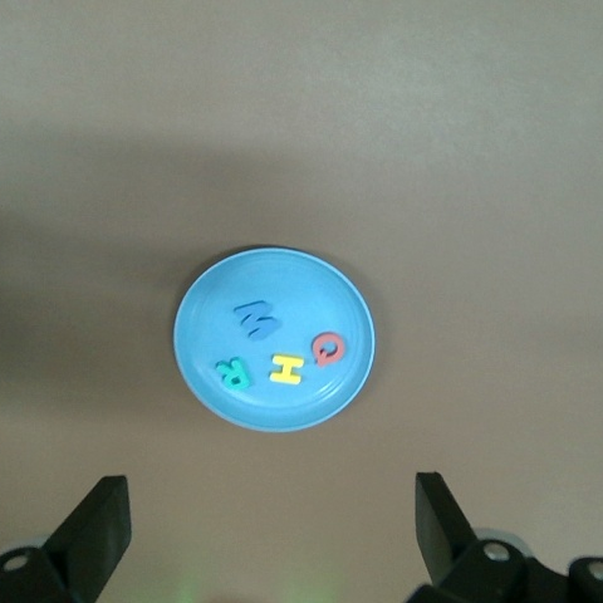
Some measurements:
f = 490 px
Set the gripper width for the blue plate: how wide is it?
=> About 196 millimetres
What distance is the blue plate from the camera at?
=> About 494 millimetres
